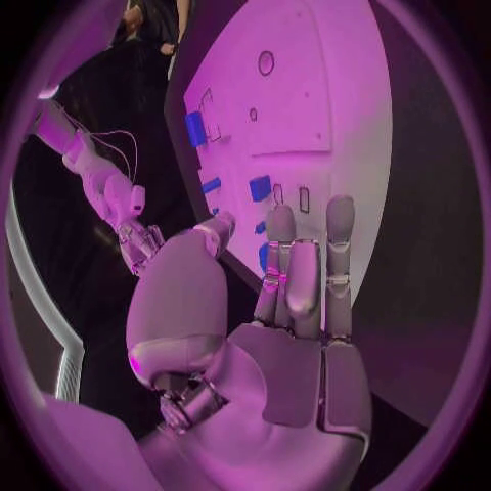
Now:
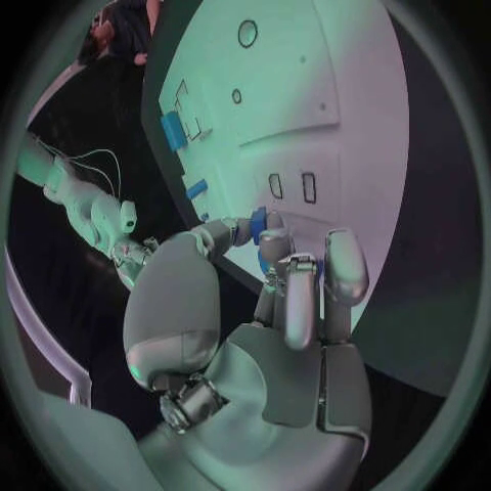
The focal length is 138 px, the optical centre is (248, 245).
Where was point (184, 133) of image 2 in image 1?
[205, 133]
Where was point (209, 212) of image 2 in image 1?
[220, 207]
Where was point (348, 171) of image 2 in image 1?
[336, 190]
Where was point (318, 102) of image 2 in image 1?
[316, 132]
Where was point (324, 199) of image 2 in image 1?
[316, 211]
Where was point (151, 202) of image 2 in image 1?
[166, 189]
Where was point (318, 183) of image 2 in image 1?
[311, 197]
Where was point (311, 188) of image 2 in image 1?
[306, 201]
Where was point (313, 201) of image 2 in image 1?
[307, 211]
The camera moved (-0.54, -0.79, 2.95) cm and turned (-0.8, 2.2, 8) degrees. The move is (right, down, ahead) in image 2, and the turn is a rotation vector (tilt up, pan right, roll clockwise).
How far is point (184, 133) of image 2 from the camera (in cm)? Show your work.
Same point in image 1: (205, 133)
Lens distortion: too large to triangulate
Estimated depth ≈ 21.3 cm
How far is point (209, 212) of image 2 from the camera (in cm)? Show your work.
Same point in image 1: (220, 207)
Lens distortion: too large to triangulate
Estimated depth ≈ 30.1 cm
